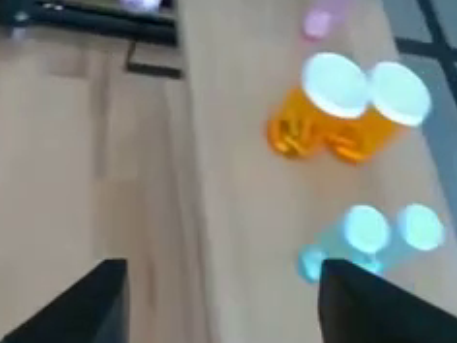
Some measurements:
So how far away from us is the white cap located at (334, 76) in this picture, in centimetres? 40.1 cm
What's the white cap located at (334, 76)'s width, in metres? 0.047 m
